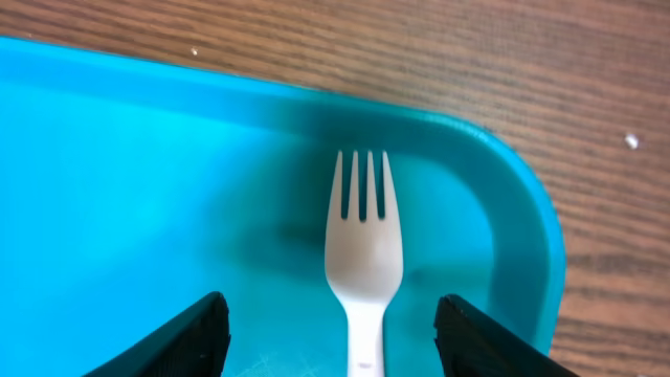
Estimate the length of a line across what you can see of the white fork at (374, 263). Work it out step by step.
Physical span ~ 2.5 cm
Endpoints: (326, 263), (402, 263)
Span in the image = 402 - 326 = 76 px
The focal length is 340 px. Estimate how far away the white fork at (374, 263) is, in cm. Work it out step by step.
Distance = focal length * physical span / span in the image = 340 * 2.5 / 76 = 11.2 cm
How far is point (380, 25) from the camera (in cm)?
12.2
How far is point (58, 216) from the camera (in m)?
0.133
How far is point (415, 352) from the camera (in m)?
0.122
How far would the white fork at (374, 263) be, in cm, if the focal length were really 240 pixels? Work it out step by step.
Distance = focal length * physical span / span in the image = 240 * 2.5 / 76 = 7.9 cm
